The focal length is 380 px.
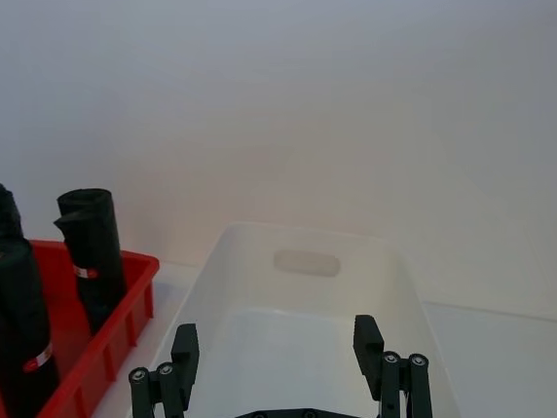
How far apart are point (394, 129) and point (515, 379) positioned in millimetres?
294

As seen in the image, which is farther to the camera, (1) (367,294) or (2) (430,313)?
(2) (430,313)

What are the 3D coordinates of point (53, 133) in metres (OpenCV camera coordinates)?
(-0.293, -0.098, 0.487)

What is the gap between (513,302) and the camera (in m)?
0.497

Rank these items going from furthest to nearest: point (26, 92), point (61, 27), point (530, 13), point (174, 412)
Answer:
point (26, 92) → point (61, 27) → point (530, 13) → point (174, 412)

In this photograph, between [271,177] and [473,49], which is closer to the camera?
[473,49]

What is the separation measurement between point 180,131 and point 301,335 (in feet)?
0.922

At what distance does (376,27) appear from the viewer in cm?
39.2

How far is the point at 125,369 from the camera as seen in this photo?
1.226 feet

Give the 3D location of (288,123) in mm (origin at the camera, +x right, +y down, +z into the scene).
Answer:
(12, -99, 444)

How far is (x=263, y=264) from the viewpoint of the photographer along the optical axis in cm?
44.7

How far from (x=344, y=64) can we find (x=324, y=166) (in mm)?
115

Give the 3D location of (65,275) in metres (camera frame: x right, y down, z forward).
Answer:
(-0.254, 0.079, 0.448)

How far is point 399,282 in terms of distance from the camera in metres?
0.385

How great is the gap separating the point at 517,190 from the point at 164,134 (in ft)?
1.374

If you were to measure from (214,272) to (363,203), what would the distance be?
202 millimetres

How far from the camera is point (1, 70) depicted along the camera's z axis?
1.512ft

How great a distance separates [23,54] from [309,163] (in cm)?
36.7

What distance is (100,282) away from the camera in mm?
368

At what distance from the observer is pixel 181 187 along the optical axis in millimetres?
497

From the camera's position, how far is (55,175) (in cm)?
51.3

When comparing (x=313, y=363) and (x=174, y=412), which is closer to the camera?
(x=174, y=412)

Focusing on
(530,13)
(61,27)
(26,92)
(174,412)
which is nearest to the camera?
(174,412)
